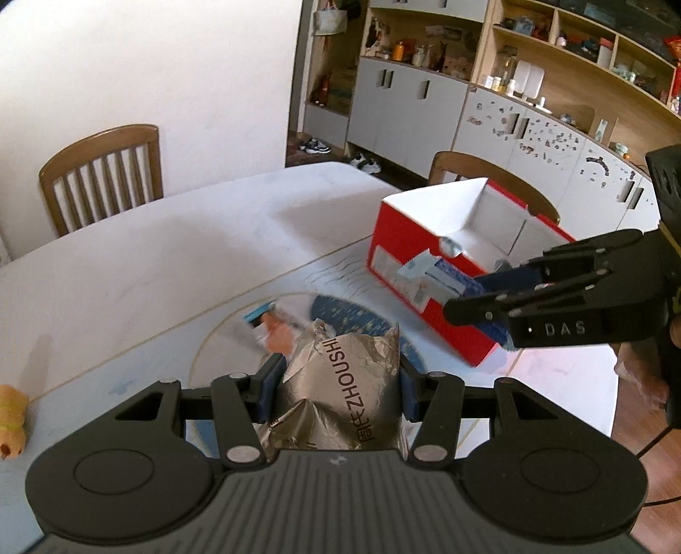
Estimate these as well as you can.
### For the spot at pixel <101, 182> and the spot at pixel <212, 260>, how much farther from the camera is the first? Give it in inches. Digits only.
16.8

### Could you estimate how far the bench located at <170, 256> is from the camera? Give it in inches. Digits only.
15.8

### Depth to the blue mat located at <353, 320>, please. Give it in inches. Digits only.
14.4

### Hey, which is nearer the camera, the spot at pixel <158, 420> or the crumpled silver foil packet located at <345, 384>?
spot at pixel <158, 420>

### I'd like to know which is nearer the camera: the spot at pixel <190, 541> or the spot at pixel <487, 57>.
spot at pixel <190, 541>

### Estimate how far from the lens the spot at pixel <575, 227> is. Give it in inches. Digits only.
58.0

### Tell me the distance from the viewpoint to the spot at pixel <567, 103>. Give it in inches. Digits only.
52.1

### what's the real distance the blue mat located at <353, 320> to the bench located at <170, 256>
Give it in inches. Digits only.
10.4

